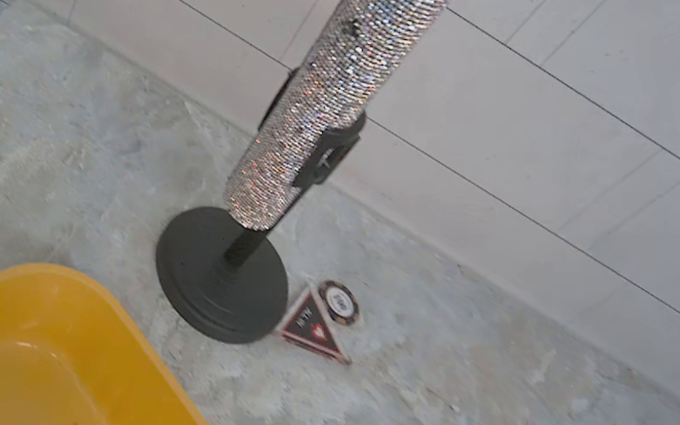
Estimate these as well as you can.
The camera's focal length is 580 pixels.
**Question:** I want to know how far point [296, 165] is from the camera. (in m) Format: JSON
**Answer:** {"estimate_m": 0.32}

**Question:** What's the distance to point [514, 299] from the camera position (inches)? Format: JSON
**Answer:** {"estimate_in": 26}

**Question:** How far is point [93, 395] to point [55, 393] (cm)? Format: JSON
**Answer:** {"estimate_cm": 2}

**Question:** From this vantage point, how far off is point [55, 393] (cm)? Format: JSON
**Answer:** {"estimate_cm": 32}

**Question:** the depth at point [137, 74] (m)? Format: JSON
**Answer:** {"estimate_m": 0.53}

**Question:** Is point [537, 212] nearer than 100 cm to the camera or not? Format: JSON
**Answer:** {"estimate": true}

